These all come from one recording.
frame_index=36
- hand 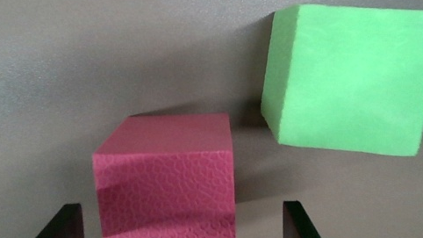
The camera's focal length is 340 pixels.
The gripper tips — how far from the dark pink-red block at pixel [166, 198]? 28 millimeters
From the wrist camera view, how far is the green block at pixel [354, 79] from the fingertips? 97 millimeters
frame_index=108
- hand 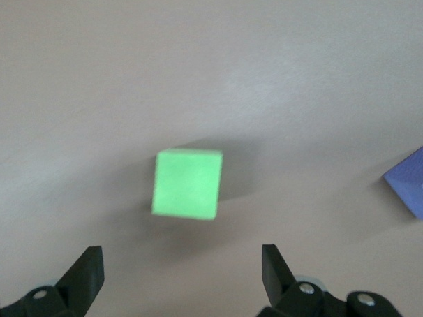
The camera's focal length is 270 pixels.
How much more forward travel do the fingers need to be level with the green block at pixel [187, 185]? 88 millimeters
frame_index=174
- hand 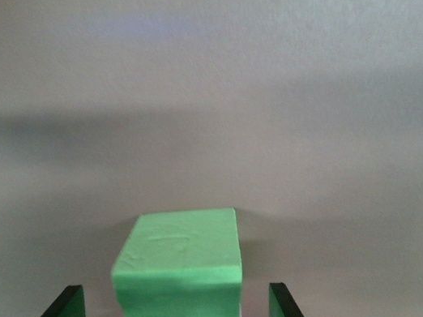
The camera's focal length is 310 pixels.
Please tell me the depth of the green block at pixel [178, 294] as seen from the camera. 127 millimeters
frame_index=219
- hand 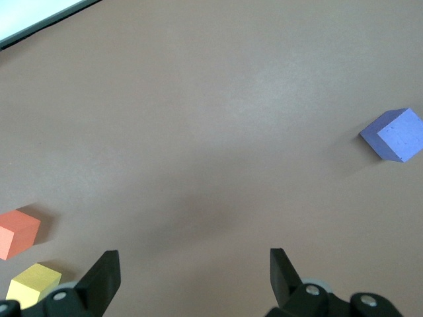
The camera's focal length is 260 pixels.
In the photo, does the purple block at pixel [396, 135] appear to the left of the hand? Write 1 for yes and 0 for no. 0
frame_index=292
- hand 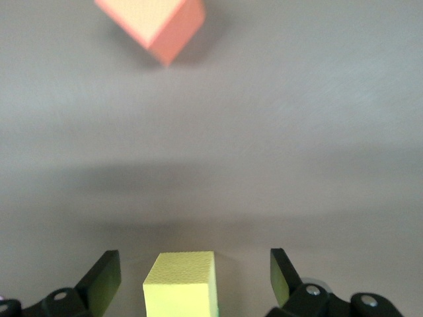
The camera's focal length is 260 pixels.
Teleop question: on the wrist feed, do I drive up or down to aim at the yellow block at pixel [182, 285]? down
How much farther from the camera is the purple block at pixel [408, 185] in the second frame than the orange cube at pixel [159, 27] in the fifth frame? 64 millimeters
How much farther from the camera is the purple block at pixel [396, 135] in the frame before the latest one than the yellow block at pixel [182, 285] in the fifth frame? 171 millimeters
